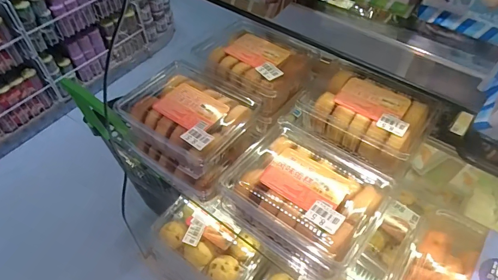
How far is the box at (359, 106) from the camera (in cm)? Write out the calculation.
Edge pixels: (308, 85), (420, 143)
Real span ≈ 19.5 cm
Span in the image = √((420 − 308)² + (143 − 85)²) = 126 px
Focal length ≈ 370 px
Distance = focal length × real span / span in the image = 370 × 19.5 / 126 = 57.3 cm
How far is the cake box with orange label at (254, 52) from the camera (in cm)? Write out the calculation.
Edge pixels: (218, 32), (299, 91)
Real span ≈ 17.7 cm
Span in the image = √((299 − 218)² + (91 − 32)²) = 100 px
Distance = focal length × real span / span in the image = 370 × 17.7 / 100 = 65.5 cm
